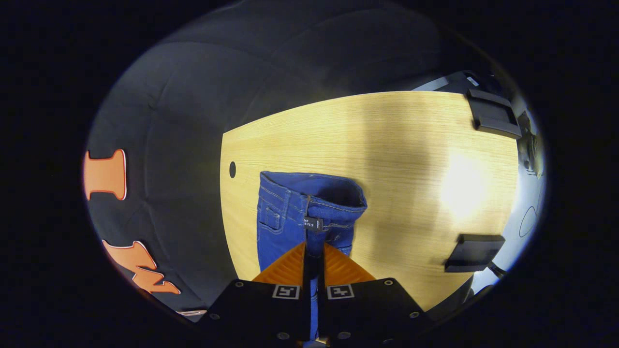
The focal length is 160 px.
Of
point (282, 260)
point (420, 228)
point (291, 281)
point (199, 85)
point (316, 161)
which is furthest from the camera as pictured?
point (199, 85)

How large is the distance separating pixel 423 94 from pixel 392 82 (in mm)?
729

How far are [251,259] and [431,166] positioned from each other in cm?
52.4

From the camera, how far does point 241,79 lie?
1.387 feet

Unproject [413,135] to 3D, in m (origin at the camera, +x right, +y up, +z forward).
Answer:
(0.116, 0.055, 0.139)

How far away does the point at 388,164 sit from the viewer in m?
0.162

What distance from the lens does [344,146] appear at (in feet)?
0.653

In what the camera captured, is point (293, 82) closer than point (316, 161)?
No

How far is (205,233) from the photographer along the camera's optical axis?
0.482 metres

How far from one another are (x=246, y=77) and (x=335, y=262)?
25.57 inches

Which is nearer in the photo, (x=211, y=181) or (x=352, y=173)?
(x=352, y=173)

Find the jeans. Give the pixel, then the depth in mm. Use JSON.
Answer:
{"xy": [280, 227], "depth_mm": 275}

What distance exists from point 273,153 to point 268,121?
93mm

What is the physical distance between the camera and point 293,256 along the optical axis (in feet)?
0.359

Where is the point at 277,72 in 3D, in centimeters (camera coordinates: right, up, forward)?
(-12.7, 46.7, 45.6)

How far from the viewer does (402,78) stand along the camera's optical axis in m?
0.529

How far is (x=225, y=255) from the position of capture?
0.551 metres

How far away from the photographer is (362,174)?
0.184 m
